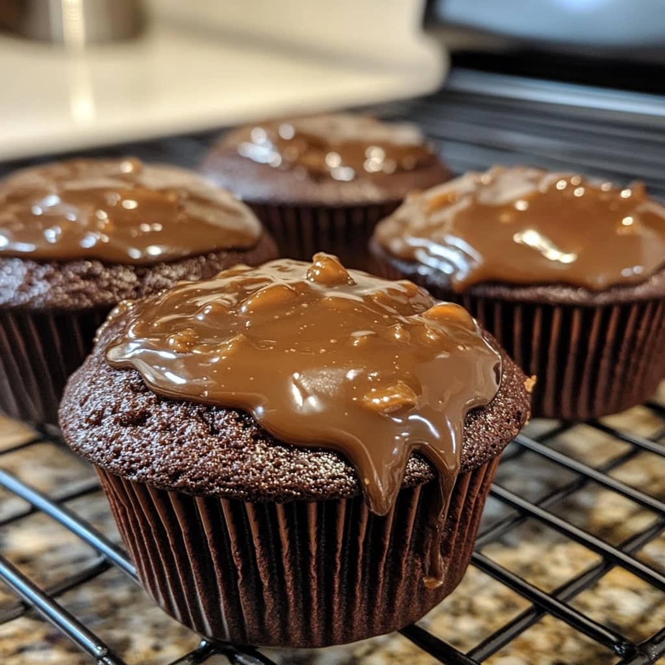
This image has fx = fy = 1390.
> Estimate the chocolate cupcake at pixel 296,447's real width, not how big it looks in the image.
73 millimeters.
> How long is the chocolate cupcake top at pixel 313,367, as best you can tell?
72 millimeters.
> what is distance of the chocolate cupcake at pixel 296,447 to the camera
227 millimeters.
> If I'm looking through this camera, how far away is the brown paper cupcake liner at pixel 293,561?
238 millimeters.
